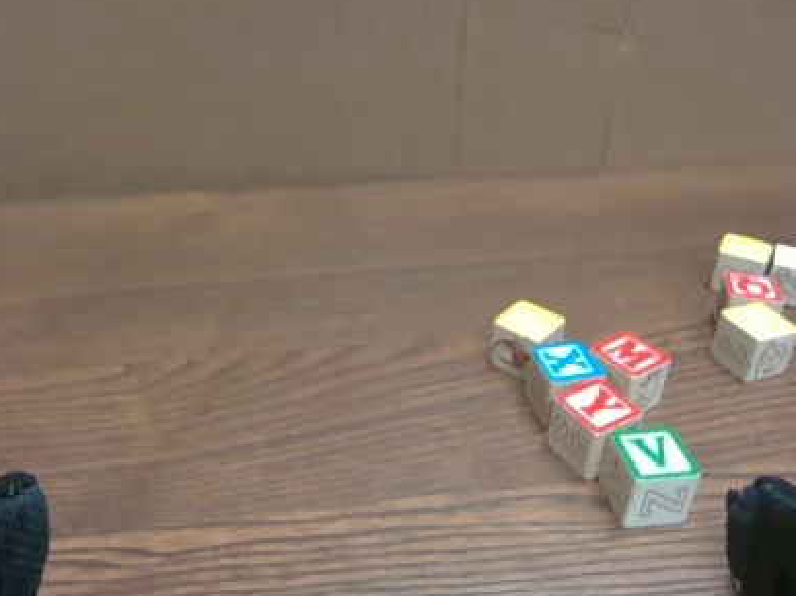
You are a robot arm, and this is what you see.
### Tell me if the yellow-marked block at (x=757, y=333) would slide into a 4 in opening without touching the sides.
yes

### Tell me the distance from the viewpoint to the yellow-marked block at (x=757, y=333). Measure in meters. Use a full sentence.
The yellow-marked block at (x=757, y=333) sits 0.362 m from the camera.

